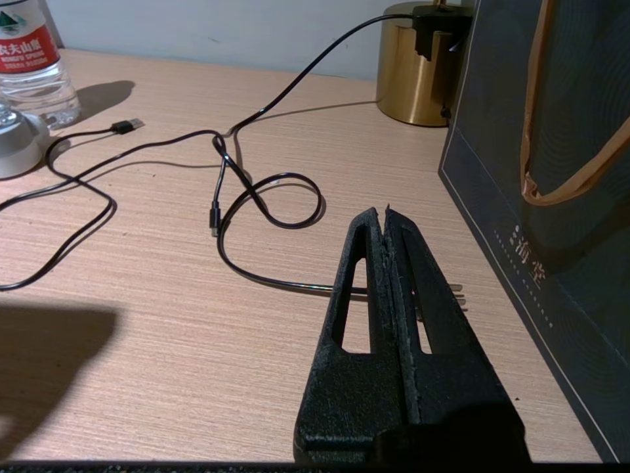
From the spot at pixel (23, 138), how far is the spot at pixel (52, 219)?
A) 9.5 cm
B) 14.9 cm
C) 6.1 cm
A) 9.5 cm
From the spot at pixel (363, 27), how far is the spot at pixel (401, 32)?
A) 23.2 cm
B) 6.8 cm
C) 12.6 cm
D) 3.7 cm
C) 12.6 cm
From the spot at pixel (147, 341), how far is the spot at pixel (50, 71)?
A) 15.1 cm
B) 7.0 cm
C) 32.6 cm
C) 32.6 cm
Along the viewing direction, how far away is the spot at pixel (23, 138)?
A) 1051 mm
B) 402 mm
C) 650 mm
B) 402 mm
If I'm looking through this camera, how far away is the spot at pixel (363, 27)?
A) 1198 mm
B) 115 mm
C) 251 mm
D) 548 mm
D) 548 mm
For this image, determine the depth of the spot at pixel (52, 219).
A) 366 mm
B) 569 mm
A) 366 mm
